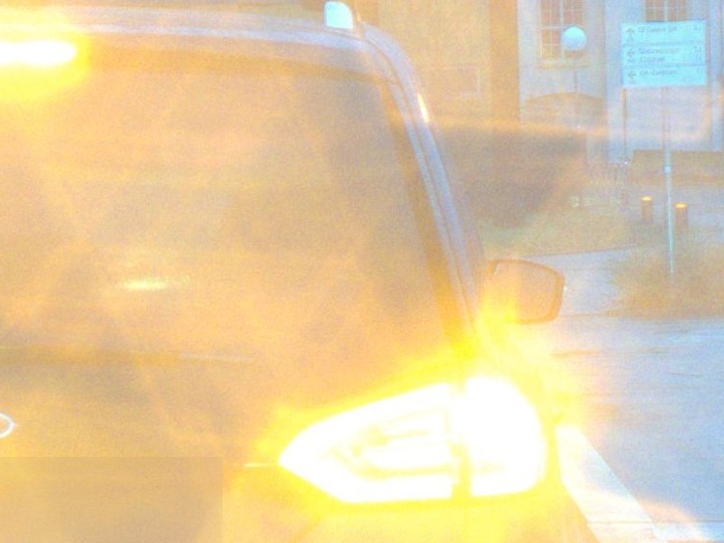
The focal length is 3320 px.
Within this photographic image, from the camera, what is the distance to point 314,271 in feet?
15.9

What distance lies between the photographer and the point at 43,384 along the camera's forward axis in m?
4.74

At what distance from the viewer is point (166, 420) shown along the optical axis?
4781mm

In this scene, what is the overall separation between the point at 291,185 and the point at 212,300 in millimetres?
204

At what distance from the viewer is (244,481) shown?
476cm

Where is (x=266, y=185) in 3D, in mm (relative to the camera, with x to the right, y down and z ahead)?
(-138, -124, 4794)

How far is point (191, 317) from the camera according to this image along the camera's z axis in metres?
4.77

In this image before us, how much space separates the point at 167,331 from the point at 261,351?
14 cm

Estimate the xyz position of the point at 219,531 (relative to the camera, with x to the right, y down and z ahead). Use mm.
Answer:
(-204, 369, 4751)

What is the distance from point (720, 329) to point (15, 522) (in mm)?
8251

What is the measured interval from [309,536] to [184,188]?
0.53 m

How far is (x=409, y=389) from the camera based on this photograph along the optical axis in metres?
4.75

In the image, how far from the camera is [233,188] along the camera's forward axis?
473cm

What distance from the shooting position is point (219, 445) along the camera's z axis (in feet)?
15.7

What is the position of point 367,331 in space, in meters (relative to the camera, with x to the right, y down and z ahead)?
(0.01, 0.09, 4.81)

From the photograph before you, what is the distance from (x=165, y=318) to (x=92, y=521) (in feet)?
1.01

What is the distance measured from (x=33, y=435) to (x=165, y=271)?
300 mm

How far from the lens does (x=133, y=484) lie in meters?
4.74
